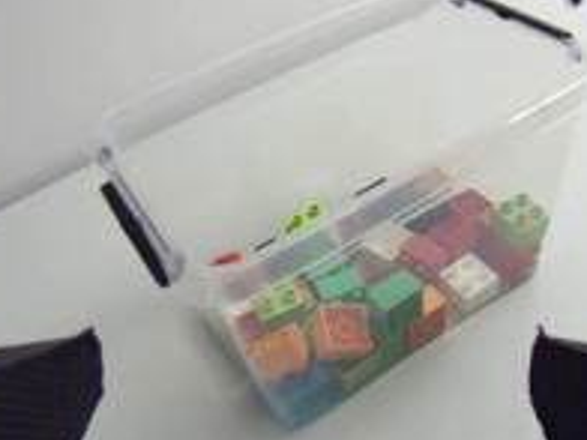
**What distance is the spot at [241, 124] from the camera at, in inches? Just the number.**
18.3

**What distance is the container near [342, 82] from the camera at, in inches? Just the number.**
19.4

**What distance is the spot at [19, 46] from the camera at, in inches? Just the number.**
23.9

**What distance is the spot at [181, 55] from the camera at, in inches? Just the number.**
27.9

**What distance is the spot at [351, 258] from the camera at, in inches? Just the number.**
13.8

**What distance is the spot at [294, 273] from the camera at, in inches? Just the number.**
12.1

